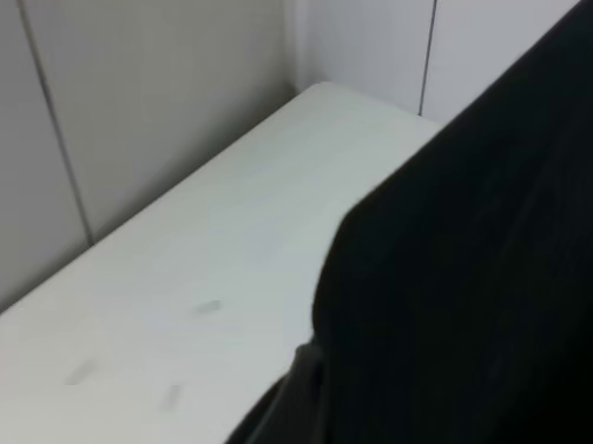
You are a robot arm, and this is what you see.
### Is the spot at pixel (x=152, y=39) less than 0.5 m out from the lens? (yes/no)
No

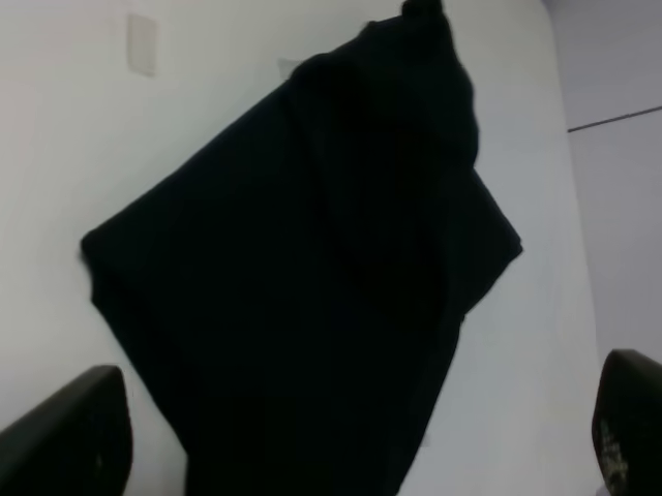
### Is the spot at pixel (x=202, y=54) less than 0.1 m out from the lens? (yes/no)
No

